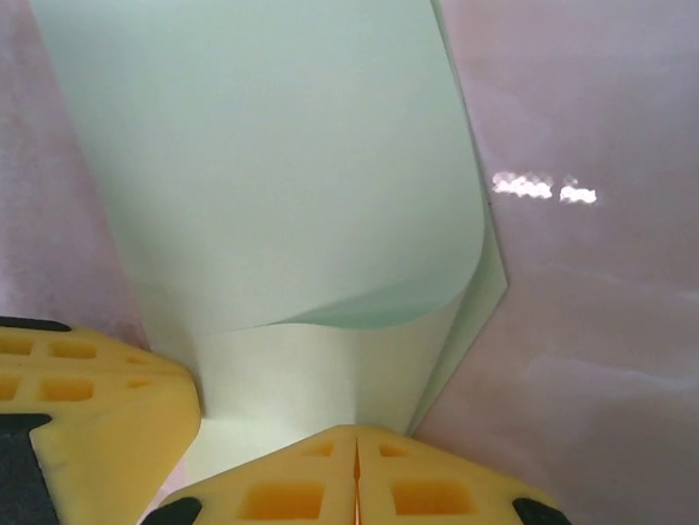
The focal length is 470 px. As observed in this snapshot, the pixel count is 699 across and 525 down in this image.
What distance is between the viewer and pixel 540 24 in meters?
0.063

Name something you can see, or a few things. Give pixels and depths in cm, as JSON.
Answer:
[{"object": "rounded roll", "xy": [369, 301], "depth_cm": 8.5}]

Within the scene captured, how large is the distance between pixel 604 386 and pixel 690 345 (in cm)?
1.2

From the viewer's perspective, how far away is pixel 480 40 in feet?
0.222

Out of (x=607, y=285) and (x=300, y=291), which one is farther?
(x=300, y=291)

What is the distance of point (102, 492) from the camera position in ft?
0.289

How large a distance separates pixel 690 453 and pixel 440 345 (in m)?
0.037

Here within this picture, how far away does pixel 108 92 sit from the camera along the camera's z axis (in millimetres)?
113

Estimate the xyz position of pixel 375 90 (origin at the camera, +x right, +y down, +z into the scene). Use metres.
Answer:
(0.004, -0.028, 0.077)

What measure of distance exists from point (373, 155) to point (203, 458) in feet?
0.295

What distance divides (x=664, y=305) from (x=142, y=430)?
0.096m

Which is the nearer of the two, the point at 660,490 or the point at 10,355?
the point at 660,490

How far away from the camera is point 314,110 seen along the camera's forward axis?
84 millimetres

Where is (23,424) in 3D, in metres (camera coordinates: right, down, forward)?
(-0.054, 0.027, 0.078)

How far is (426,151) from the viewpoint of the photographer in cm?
7.5

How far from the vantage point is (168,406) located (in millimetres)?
104

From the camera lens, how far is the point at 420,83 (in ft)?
0.240

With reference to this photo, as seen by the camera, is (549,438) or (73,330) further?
(73,330)
